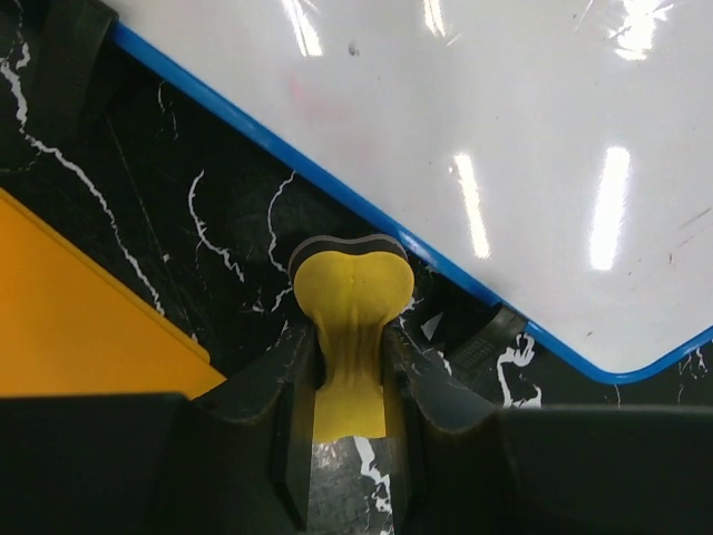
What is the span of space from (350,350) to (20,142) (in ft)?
0.395

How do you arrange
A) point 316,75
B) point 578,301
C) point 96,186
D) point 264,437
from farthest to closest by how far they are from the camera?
point 578,301 → point 96,186 → point 316,75 → point 264,437

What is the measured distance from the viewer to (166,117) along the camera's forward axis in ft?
0.476

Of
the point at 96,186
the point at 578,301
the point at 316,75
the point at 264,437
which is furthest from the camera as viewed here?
the point at 578,301

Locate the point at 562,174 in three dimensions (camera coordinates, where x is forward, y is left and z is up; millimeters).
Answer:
(143, -68, 32)

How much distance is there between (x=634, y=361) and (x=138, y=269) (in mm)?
194

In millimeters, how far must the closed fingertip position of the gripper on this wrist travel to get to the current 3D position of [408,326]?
37

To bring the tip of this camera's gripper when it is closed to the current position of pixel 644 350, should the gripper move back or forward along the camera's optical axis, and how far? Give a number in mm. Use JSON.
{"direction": "forward", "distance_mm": 25}

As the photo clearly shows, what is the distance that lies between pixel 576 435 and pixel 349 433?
11.7 centimetres

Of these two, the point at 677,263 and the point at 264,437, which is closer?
the point at 264,437

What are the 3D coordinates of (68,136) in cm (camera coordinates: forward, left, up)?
(13.6, 9.2, 4.3)

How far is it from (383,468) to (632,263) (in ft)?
0.408

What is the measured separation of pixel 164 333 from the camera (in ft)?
0.485

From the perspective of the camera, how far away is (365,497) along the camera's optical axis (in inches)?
6.92

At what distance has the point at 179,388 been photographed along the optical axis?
15.0cm

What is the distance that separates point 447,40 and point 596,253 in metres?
0.094

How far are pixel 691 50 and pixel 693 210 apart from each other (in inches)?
2.06

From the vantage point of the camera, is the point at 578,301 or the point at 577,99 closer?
the point at 577,99

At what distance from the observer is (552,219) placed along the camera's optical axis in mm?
152

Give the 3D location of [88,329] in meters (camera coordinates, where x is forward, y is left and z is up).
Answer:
(0.139, 0.087, -0.019)

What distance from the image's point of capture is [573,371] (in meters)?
0.208

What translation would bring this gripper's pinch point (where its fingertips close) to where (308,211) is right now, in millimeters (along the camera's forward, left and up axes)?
(13, 17, 42)

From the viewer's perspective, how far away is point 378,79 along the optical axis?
0.391 ft

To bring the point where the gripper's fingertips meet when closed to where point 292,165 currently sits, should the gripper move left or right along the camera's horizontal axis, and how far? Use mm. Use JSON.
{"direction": "left", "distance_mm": 18}

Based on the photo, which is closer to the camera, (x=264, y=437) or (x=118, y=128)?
(x=264, y=437)

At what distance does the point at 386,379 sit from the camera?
12.0 centimetres

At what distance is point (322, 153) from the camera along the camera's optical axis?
0.131 metres
